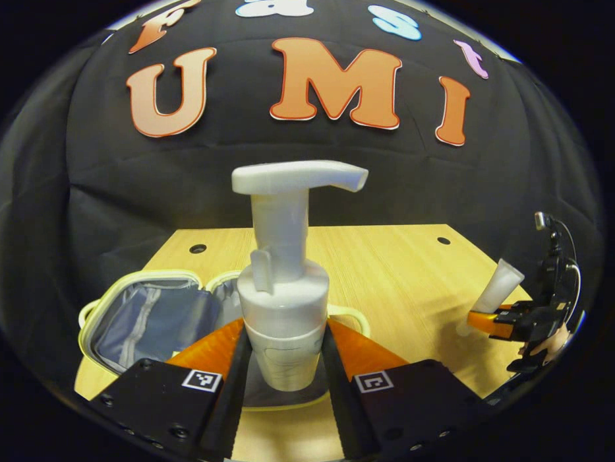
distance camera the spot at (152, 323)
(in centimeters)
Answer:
26.7 centimeters.
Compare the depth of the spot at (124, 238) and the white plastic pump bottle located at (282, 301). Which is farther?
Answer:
The spot at (124, 238).
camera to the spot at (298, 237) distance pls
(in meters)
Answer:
0.087 meters.
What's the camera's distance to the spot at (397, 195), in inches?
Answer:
26.9 inches.
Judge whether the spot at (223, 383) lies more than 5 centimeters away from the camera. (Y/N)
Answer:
Y.
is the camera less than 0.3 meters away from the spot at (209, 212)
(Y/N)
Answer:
N.
